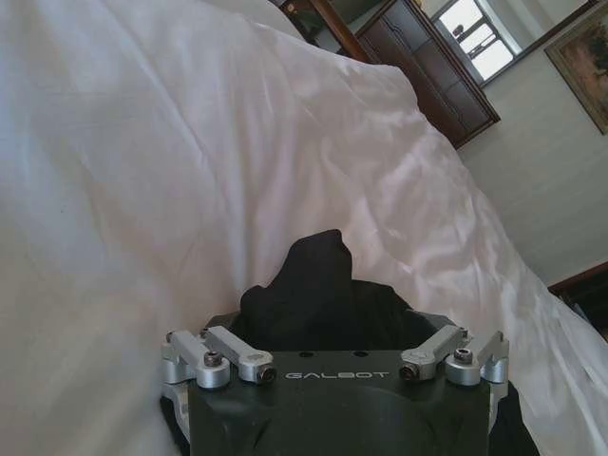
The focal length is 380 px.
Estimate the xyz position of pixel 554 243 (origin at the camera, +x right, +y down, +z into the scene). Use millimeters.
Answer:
(2151, 94, 3212)

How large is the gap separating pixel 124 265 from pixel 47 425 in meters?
0.06

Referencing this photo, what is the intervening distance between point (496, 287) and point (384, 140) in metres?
0.34

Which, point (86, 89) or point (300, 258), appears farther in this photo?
point (300, 258)

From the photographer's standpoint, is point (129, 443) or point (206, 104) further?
point (206, 104)

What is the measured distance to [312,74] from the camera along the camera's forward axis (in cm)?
45.9

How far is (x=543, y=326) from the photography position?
36.33 inches

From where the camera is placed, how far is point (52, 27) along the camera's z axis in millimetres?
171

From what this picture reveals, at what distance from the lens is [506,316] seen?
2.053ft

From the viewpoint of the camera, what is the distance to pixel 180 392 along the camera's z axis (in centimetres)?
14.3

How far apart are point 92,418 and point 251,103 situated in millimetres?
220

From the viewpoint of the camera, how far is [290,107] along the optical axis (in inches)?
12.88

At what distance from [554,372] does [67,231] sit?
29.94 inches

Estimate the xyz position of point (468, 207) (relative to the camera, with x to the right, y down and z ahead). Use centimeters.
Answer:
(39.2, -6.0, 89.5)

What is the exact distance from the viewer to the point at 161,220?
0.595 ft

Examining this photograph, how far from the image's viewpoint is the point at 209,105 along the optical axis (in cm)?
23.4

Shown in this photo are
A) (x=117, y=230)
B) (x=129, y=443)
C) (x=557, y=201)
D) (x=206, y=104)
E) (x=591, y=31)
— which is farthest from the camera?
(x=557, y=201)

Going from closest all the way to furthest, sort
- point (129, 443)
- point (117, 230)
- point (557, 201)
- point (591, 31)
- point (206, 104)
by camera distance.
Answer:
point (129, 443) → point (117, 230) → point (206, 104) → point (591, 31) → point (557, 201)

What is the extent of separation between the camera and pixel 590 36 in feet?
8.74

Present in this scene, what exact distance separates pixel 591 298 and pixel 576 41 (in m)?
2.02

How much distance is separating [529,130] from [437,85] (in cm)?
93.1

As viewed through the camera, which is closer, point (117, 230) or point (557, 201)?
point (117, 230)

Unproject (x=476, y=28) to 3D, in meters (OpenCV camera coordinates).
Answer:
(1.319, -1.570, 2.864)
